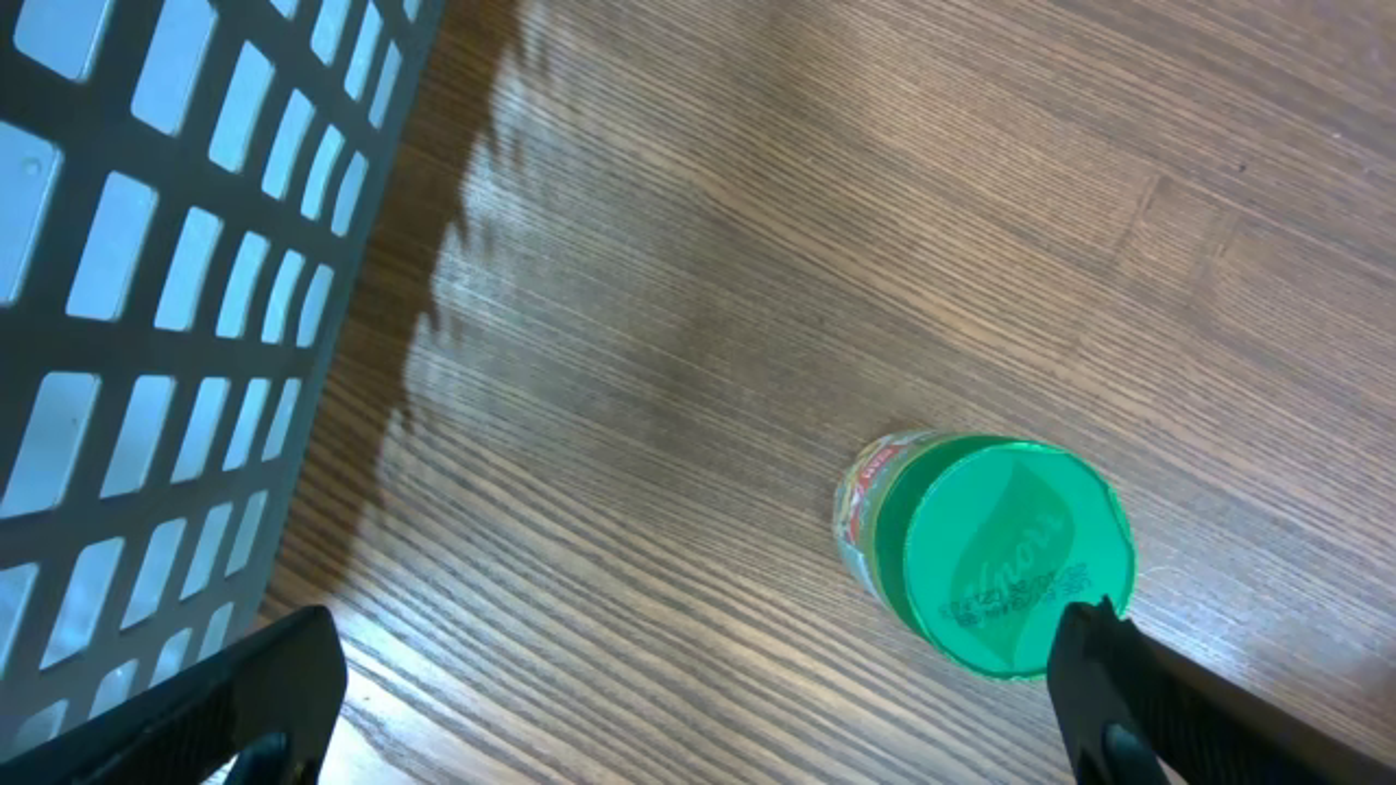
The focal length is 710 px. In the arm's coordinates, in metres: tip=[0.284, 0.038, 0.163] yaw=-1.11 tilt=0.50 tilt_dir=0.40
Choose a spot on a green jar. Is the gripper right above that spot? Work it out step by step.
Green jar: at (982, 526)
Spot straight below the gripper: (680, 504)
Gap right in the picture ≈ 0.081 m
Gap up in the picture ≈ 0.003 m
Picture right, in the arm's axes = (cos(yaw), sin(yaw)) = (cos(-1.11), sin(-1.11)) = (0.445, -0.896)
Picture up, in the arm's axes = (-sin(yaw), cos(yaw)) = (0.896, 0.445)
Move = gap right × picture right + gap up × picture up = 0.081 × (0.445, -0.896) + 0.003 × (0.896, 0.445) = (0.039, -0.071) m
New position = tip + move = (0.284, 0.038) + (0.039, -0.071) = (0.323, -0.033) m
Length of the move = √(0.039² + (-0.071)²) = 0.081 m
Lined up (within 0.02 m)? 0.081 ≥ 0.02, so no
